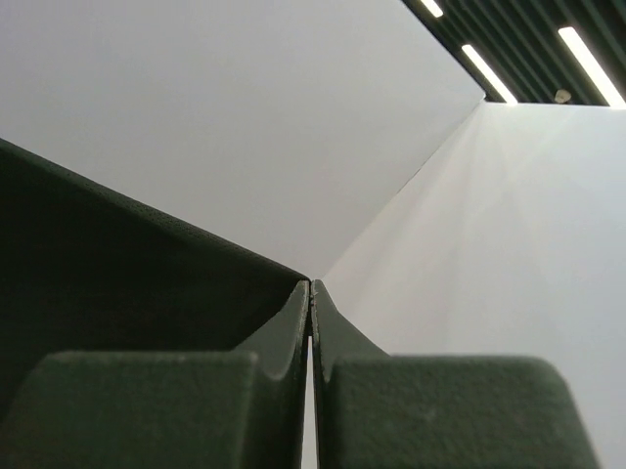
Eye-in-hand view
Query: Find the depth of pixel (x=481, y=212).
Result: ~549 mm
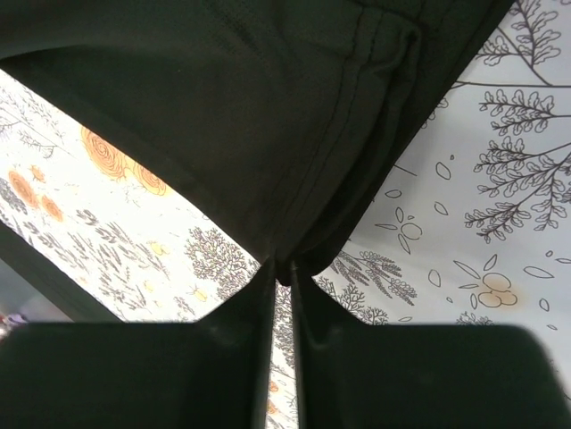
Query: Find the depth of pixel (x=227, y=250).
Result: ~214 mm
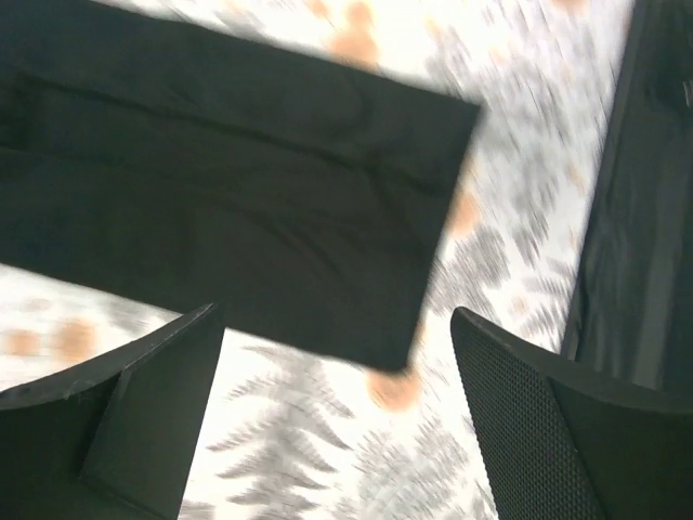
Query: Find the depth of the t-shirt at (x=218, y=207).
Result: ~339 mm
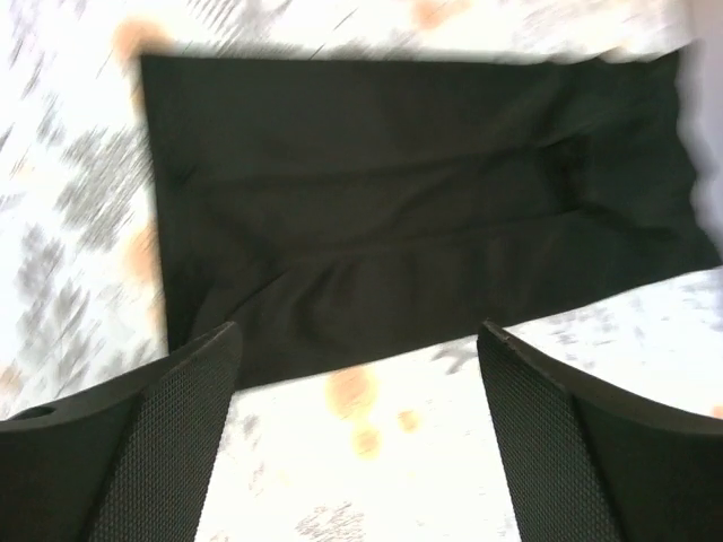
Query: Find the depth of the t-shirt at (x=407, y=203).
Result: ~350 mm
